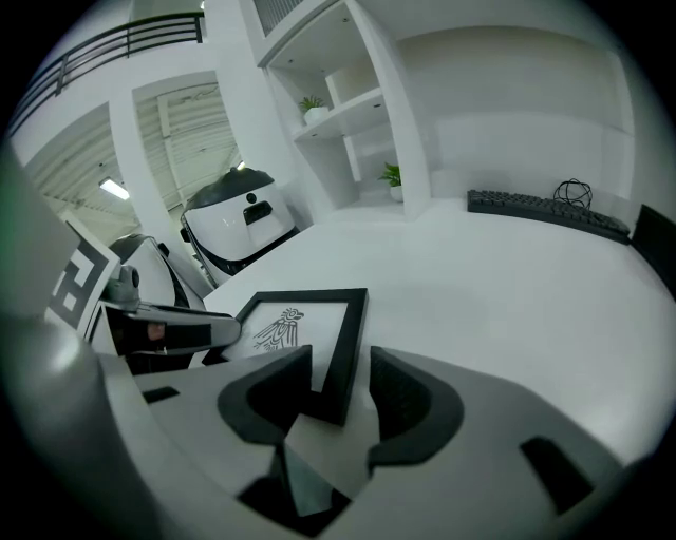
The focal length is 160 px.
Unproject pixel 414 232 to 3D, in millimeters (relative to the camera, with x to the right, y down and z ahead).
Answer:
(130, -66, 264)

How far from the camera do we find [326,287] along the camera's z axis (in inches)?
7.88

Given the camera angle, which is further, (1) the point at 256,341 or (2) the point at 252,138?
(2) the point at 252,138

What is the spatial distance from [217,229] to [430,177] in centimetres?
87.3

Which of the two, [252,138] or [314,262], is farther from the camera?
[252,138]

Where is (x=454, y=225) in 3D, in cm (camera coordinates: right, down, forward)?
(20.9, -8.2, 25.1)

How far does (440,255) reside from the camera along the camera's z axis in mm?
192

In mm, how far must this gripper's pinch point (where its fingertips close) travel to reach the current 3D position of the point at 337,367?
25

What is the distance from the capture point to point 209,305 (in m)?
0.24

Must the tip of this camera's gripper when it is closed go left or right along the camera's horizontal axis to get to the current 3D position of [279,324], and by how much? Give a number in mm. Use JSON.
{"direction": "left", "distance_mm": 52}

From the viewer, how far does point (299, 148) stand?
0.36 meters

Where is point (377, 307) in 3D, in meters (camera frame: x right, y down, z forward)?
(0.036, 0.037, 0.153)

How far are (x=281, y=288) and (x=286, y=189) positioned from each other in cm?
102.1

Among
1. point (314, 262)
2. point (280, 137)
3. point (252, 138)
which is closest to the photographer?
point (314, 262)

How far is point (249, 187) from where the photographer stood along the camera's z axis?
68.1 cm

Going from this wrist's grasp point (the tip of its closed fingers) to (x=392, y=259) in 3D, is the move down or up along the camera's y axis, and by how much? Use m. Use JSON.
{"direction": "up", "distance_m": 0.066}

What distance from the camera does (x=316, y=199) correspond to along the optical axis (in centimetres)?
44.5

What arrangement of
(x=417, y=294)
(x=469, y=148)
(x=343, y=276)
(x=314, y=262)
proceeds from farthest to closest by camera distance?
(x=469, y=148)
(x=314, y=262)
(x=343, y=276)
(x=417, y=294)

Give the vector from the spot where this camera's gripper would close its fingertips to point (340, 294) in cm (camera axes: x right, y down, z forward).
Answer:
(0.7, -2.7, 5.6)

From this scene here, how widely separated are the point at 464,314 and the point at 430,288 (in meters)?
0.04

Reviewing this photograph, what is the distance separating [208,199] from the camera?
0.57 metres

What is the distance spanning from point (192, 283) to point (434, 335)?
153.6 centimetres

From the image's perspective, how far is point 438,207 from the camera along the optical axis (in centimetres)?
34.7

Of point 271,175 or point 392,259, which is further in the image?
point 271,175

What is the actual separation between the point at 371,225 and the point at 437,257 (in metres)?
0.18

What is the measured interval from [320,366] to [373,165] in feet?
2.21

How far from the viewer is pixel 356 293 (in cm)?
15.9
